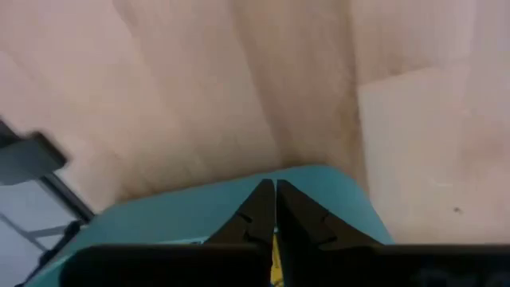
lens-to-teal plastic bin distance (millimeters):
133
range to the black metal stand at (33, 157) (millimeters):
157
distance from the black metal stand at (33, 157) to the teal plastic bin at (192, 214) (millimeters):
110
